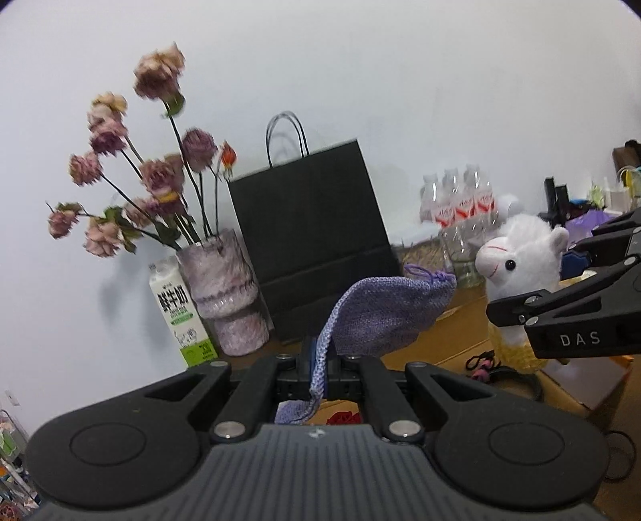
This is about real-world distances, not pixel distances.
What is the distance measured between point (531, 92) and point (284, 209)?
804mm

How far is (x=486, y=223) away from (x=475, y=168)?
5.25 inches

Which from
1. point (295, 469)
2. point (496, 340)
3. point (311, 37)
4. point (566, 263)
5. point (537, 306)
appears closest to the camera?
point (295, 469)

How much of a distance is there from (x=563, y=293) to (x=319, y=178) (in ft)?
1.535

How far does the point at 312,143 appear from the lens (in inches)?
24.13

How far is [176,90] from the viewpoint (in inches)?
13.23

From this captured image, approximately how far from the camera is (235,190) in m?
0.527

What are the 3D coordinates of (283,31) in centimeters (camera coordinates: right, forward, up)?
(-8.2, 54.0, 55.8)

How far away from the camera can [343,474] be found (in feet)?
0.151

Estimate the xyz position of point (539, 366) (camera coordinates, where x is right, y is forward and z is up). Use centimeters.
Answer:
(16.1, 16.7, -7.2)

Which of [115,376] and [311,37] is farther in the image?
[115,376]

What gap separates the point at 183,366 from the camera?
2.320 ft

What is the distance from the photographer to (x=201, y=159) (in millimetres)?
440

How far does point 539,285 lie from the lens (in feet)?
0.483

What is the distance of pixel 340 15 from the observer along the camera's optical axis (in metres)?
0.536

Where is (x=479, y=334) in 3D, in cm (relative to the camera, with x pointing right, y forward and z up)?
(22.2, 36.3, -9.1)

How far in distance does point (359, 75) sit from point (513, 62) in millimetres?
499

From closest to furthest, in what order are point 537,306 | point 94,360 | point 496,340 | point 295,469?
1. point 295,469
2. point 537,306
3. point 496,340
4. point 94,360

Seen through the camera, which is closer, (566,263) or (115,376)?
(566,263)

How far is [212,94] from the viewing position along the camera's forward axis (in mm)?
566

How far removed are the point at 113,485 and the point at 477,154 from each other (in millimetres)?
813

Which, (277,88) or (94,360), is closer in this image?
(277,88)

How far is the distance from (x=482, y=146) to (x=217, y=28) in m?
0.724
